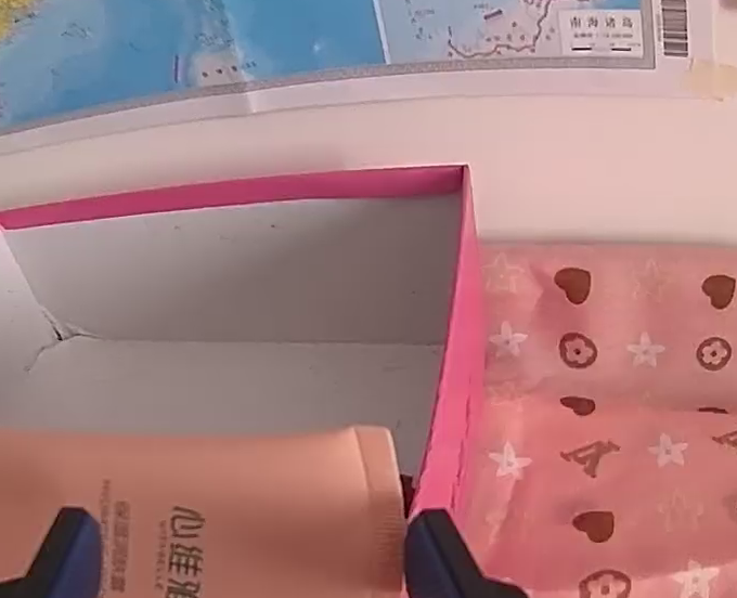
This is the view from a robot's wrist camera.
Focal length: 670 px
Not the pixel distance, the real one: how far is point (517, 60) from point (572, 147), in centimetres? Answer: Somewhere around 5.2 cm.
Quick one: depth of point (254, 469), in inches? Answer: About 4.8 in from the camera.
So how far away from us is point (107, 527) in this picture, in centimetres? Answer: I'd estimate 12.6 cm.
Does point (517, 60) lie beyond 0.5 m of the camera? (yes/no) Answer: No.
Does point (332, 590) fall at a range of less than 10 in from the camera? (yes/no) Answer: Yes.
